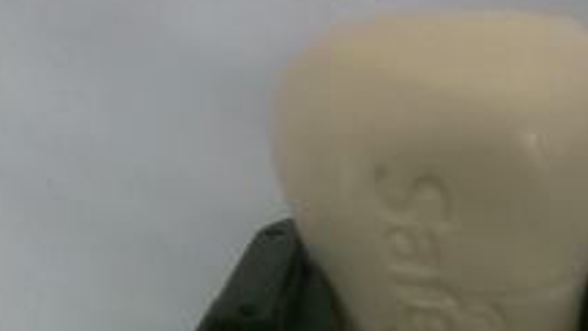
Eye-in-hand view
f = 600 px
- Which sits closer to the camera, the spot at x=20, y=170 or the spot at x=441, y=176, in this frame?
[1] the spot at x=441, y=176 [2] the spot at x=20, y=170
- [1] the spot at x=441, y=176
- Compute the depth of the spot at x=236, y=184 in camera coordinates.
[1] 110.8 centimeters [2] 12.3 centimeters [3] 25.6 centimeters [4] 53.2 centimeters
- [2] 12.3 centimeters
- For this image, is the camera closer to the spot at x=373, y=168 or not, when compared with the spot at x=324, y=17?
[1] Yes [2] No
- [1] Yes
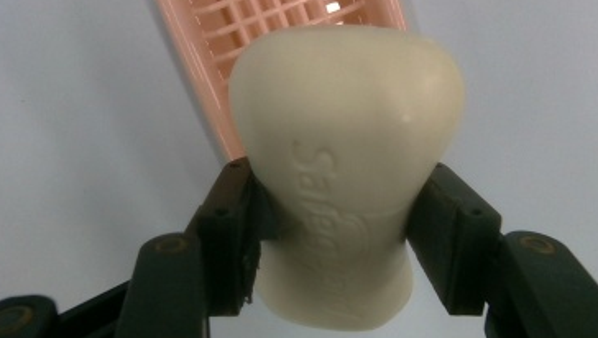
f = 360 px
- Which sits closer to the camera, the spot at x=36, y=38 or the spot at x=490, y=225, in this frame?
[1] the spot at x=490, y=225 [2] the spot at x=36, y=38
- [1] the spot at x=490, y=225
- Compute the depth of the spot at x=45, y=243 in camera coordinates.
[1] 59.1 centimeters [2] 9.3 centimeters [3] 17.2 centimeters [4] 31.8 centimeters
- [3] 17.2 centimeters
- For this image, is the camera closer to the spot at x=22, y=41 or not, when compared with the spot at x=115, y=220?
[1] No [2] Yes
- [2] Yes
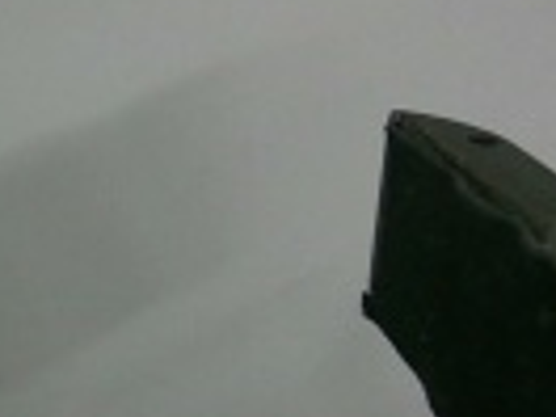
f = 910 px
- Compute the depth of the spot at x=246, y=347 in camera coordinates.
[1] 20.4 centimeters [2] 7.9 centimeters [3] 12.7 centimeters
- [3] 12.7 centimeters
